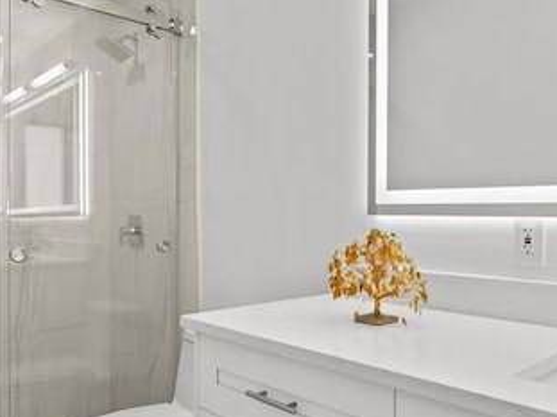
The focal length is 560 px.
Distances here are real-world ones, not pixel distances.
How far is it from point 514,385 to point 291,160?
129 centimetres

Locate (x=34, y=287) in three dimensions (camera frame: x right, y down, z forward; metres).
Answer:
(-0.90, 0.30, 2.18)

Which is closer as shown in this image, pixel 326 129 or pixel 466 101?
pixel 466 101

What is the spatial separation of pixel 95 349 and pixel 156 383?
1.01ft

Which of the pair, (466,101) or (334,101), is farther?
(334,101)

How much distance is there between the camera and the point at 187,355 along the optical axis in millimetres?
2094

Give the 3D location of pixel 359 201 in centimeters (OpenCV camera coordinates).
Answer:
(26, -2, 174)

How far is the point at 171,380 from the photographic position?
8.20 feet

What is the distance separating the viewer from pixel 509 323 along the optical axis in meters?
1.29

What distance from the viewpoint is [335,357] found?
1.00m

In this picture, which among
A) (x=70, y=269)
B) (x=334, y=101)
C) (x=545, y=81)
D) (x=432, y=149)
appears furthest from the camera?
(x=70, y=269)

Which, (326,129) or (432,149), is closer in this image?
(432,149)

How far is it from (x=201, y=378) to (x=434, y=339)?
57cm

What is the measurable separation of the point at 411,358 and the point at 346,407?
0.15 metres

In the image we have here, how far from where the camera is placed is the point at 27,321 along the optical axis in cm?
218

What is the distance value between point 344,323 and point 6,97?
157cm

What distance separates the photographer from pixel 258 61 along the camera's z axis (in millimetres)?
2144

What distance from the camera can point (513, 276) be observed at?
53.1 inches

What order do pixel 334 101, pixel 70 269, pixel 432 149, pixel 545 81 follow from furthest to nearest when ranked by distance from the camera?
pixel 70 269
pixel 334 101
pixel 432 149
pixel 545 81

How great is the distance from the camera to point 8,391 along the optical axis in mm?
2114

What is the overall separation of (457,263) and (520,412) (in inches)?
29.9

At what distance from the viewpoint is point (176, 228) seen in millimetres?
2521

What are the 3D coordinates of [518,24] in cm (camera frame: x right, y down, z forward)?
(61, -47, 137)
